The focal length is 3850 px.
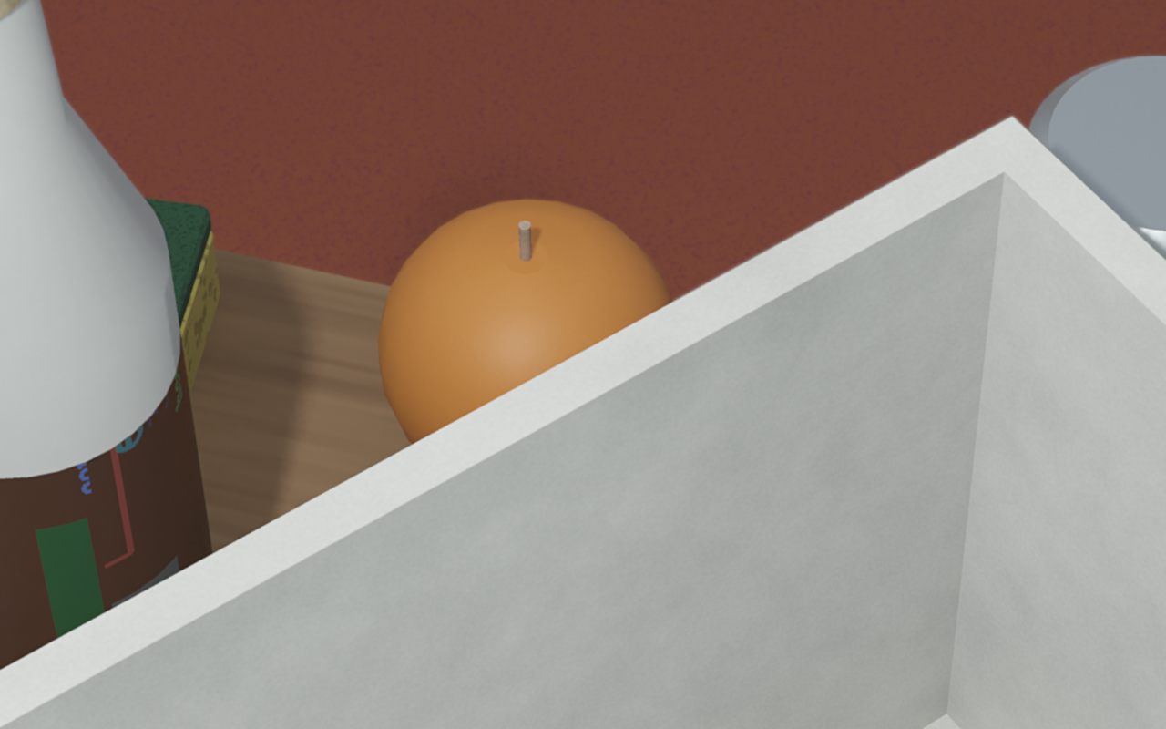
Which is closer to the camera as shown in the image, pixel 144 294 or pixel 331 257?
pixel 144 294

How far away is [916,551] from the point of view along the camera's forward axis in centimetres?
74.3

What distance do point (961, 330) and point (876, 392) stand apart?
2.0 cm

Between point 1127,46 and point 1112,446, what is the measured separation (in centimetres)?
126.5

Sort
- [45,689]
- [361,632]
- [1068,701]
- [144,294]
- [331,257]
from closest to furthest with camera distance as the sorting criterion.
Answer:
[45,689], [361,632], [144,294], [1068,701], [331,257]

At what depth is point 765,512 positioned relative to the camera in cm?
69.8

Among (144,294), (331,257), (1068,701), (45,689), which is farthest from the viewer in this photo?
(331,257)

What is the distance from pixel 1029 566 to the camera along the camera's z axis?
734 mm

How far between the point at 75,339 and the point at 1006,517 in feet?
0.595

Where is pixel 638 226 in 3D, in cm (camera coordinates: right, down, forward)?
(2.7, -6.6, 185.1)

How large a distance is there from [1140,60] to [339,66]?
1.210 metres

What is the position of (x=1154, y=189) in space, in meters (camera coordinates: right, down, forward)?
(0.106, -0.032, 0.715)

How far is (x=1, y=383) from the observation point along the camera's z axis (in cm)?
68.0

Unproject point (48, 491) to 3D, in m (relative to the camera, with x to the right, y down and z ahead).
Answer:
(-0.098, 0.023, 0.704)

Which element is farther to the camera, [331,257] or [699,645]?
[331,257]

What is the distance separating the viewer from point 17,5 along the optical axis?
637 mm

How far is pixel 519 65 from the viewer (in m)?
1.920

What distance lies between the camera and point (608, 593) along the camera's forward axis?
2.243 feet

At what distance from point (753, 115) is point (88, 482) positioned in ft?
3.976

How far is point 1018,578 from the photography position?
74.0cm

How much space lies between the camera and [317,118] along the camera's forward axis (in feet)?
6.230

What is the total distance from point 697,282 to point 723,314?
117.9 centimetres
